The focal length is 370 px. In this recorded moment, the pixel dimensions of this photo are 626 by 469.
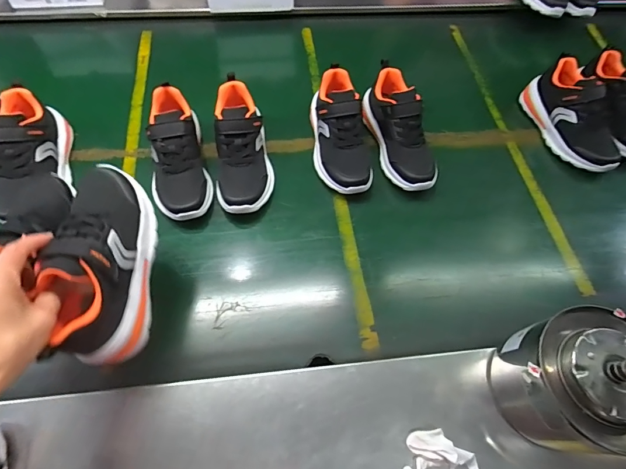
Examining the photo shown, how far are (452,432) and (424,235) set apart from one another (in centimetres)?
28.7

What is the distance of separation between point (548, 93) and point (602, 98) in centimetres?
8.6

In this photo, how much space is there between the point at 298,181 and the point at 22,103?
45.2cm

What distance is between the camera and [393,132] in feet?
2.023

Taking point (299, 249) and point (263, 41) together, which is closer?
point (299, 249)

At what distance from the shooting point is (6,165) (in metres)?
0.537

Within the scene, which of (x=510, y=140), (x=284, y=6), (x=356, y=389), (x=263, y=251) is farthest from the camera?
(x=284, y=6)

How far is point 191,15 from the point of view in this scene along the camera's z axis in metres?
0.858

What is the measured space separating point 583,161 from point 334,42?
0.698 meters

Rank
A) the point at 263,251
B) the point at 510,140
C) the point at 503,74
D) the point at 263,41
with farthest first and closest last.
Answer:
1. the point at 503,74
2. the point at 263,41
3. the point at 510,140
4. the point at 263,251

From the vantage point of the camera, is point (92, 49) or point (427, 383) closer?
point (427, 383)

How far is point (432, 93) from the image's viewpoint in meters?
1.169

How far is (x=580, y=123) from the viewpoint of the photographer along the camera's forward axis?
0.685 meters

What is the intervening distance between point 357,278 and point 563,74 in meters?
0.559

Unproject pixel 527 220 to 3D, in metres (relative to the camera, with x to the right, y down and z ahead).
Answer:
(0.357, -0.023, 0.625)

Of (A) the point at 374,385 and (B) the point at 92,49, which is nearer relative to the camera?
(A) the point at 374,385

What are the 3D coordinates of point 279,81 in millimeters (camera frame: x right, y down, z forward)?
(-88, -402, 980)

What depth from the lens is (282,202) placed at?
615 mm

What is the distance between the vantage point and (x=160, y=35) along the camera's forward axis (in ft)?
2.884

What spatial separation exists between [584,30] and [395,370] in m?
0.992

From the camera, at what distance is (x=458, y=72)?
1109 millimetres

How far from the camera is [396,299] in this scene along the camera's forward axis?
545 mm

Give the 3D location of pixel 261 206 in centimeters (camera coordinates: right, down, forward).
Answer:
(-8.3, -4.4, 59.5)
